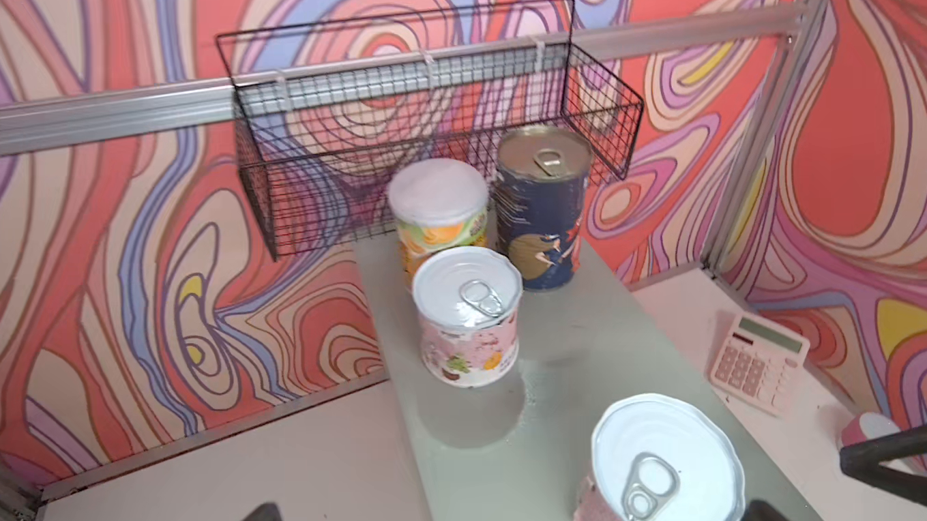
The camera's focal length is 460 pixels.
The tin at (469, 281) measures 6.3cm across.
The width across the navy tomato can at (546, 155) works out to 6.9cm.
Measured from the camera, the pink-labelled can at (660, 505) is 21.6cm away.
